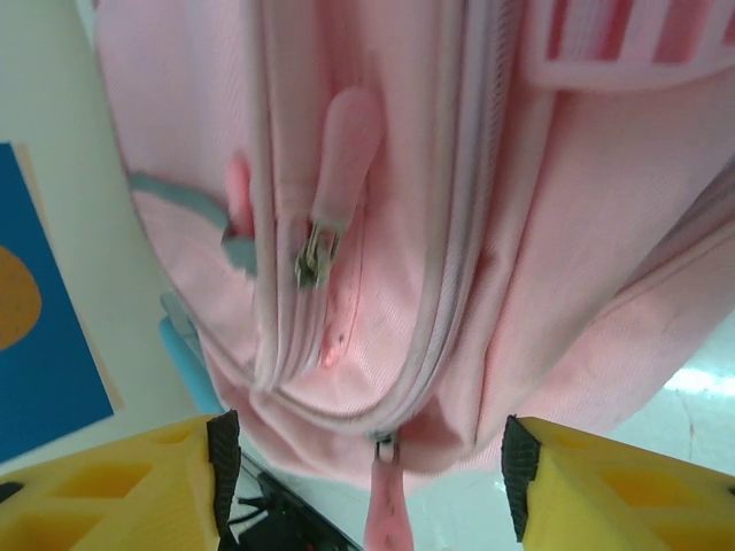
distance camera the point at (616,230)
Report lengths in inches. About 3.5 inches.
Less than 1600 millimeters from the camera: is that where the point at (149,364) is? Yep.
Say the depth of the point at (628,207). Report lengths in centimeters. About 8.6 centimeters.
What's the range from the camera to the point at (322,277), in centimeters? About 12.4 centimeters.
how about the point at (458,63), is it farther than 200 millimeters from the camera Nope.
